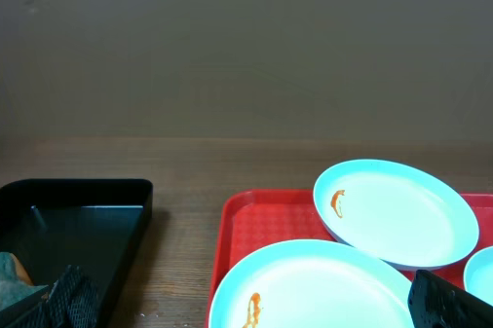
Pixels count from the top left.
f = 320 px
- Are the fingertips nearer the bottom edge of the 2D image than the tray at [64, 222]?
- yes
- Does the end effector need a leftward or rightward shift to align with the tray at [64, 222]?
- left
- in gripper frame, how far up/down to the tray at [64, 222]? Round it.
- down by 15 cm
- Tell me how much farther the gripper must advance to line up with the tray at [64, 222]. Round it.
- around 25 cm
